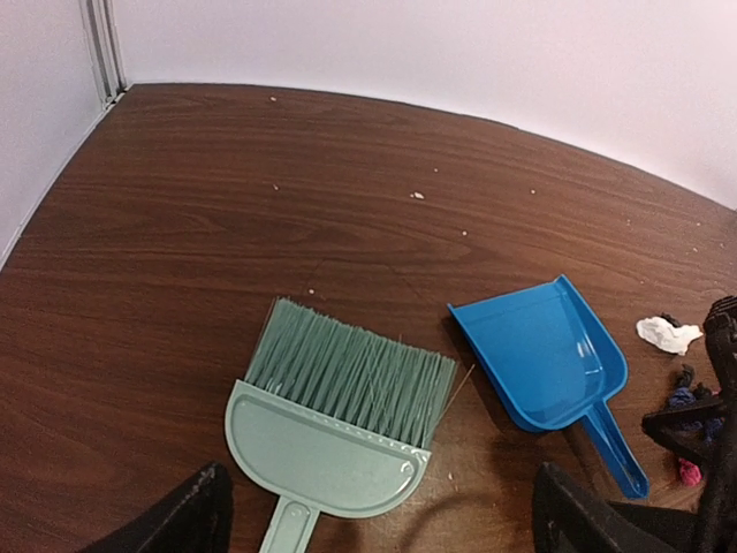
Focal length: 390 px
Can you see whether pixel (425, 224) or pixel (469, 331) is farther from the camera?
Looks like pixel (425, 224).

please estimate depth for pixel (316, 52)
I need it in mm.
Roughly 405 millimeters.

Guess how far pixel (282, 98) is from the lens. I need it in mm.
404 millimeters from the camera.

